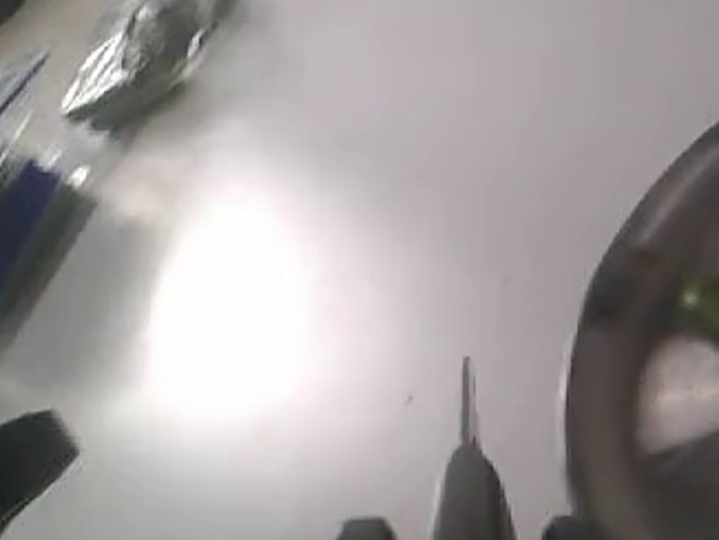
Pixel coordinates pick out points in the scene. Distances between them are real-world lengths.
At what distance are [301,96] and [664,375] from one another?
443mm

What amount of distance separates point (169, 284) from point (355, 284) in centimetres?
22.1

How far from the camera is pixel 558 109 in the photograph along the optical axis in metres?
0.566

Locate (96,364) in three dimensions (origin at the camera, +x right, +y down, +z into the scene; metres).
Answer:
(-0.193, 0.070, 0.820)

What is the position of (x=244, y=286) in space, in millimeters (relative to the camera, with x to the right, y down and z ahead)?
(-74, 11, 716)

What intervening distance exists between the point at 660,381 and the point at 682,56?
0.587ft

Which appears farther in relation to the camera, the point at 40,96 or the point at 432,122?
the point at 40,96

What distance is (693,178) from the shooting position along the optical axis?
450mm

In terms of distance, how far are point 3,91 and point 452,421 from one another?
619 mm

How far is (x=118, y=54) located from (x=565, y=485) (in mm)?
645

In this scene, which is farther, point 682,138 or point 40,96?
point 40,96

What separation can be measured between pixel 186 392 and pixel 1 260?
30.3 centimetres

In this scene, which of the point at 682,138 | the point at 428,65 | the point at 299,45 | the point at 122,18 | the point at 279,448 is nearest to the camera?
the point at 682,138

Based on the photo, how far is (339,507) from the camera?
0.532m

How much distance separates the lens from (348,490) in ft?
1.749

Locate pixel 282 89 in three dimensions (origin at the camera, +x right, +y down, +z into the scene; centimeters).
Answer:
(-5.7, -13.4, 82.7)

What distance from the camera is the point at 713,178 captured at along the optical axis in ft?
1.465

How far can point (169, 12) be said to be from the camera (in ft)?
3.020

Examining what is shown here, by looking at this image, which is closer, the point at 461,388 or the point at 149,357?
the point at 461,388

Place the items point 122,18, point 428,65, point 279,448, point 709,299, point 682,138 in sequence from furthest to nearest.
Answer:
point 122,18
point 428,65
point 279,448
point 682,138
point 709,299

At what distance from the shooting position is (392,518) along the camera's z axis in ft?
1.637

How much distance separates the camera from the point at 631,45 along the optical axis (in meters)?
0.550

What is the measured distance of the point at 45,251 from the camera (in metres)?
0.972
